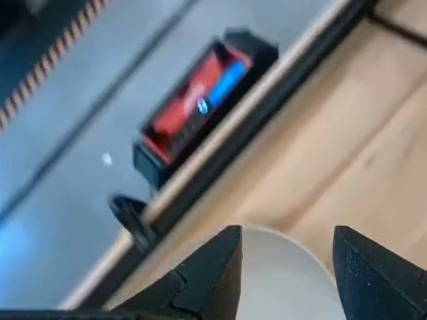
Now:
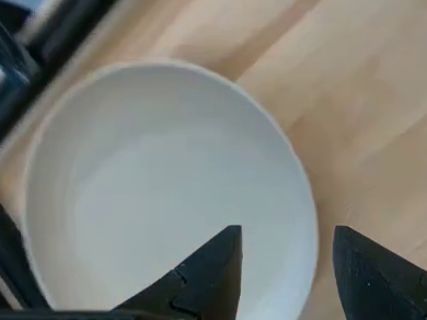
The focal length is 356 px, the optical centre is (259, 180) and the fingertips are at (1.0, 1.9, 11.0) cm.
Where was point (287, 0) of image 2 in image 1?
[319, 178]
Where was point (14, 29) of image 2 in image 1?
[140, 214]
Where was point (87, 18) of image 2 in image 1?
[186, 204]
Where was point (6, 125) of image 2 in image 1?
[125, 276]
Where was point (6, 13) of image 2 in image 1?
[135, 205]
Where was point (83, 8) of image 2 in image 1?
[184, 199]
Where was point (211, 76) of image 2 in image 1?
[271, 232]
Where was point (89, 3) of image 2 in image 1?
[188, 196]
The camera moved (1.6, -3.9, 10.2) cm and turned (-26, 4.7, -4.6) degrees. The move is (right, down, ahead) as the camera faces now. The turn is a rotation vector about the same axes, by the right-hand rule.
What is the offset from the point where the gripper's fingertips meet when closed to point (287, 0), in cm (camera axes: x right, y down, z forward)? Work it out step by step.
Match in image 1: (319, 178)
Lens distortion: small, but the shift is too small to rely on once the turn is undone
Depth ≈ 20.9 cm
Right of the camera = (x − centre x) × depth / focal length = (287 − 259) × 20.9 / 356 = 1.6 cm
Down from the camera = (y − centre y) × depth / focal length = (0 − 180) × 20.9 / 356 = -10.6 cm
Offset = (right, down, depth) − fingertips = (1.6, -10.6, 20.9) − (1.0, 1.9, 11.0) = (0.6, -12.5, 9.9) cm
Between the fingers? no
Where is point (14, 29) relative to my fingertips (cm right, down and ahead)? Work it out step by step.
Match in image 1: (140, 214)
Lens distortion: small
With the camera's turn undone = (140, 214) rotated by (26, -4.7, 4.6) degrees = (101, 32)
Disparity in x = 101 − 14 = 87 px
Pixels from centre = 101 − 259 = -158 px
Depth = (focal length × move right − pixels from centre × move ahead) / disparity = (356 × 1.6 − (-158) × 10.2) / 87 = (569.6 − (-1611.6)) / 87 = 2181.2 / 87 = 25.1 cm
Right of the camera ≈ -17.5 cm
Down from the camera ≈ -10.9 cm
Offset = (right, down, depth) − fingertips = (-17.5, -10.9, 25.1) − (1.0, 1.9, 11.0) = (-18.5, -12.8, 14.1) cm
Between the fingers? no
